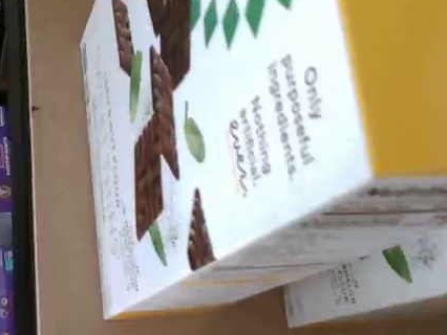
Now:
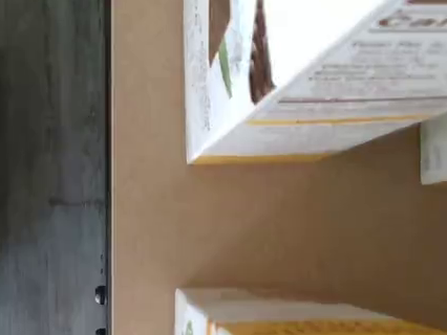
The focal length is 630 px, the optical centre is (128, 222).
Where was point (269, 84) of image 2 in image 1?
[210, 257]
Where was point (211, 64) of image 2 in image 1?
[140, 239]
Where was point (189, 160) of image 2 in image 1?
[107, 316]
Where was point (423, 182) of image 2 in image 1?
[289, 326]
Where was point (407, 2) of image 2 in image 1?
[321, 214]
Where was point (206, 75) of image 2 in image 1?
[133, 247]
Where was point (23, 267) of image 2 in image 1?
out of view
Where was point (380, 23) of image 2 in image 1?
[301, 224]
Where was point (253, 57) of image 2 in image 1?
[191, 238]
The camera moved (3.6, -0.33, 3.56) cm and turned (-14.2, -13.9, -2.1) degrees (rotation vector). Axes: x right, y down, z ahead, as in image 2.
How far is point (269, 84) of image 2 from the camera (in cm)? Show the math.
In image 1: (210, 257)
Lens distortion: small
Without the rotation = (210, 257) rotated by (14.2, 13.9, 2.1) degrees = (379, 102)
Shift in x = 379 - 269 = 110 px
Pixels from centre = 379 - 128 = 251 px
Depth = (focal length × move right - pixels from centre × move ahead) / shift = (630 × 3.6 - 251 × 3.56) / 110 = (2268 - 893.56) / 110 = 1374.44 / 110 = 12.5 cm
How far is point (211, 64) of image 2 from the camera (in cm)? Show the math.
In image 1: (140, 239)
Lens distortion: small
Without the rotation = (140, 239) rotated by (14.2, 13.9, 2.1) degrees = (302, 81)
Shift in x = 302 - 211 = 91 px
Pixels from centre = 302 - 128 = 174 px
Depth = (focal length × move right - pixels from centre × move ahead) / shift = (630 × 3.6 - 174 × 3.56) / 91 = (2268 - 619.44) / 91 = 1648.56 / 91 = 18.1 cm
